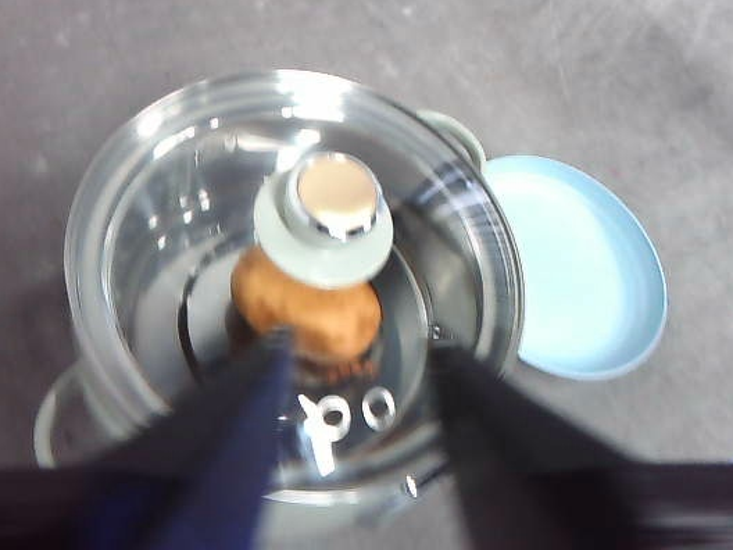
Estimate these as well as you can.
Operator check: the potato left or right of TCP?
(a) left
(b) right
a
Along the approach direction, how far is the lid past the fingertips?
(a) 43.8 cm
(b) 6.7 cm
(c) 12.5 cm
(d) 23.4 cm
d
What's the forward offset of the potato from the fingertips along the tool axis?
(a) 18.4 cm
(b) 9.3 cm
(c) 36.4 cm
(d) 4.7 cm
a
